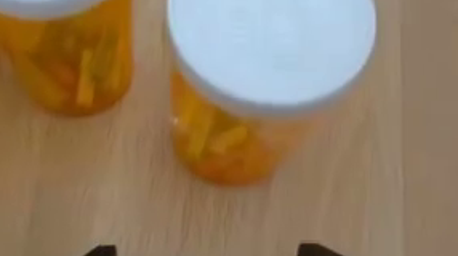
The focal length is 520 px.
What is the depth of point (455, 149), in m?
0.191
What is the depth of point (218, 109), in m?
0.111
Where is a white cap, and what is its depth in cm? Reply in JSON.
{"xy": [271, 10], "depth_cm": 10.6}
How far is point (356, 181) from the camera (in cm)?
16.5
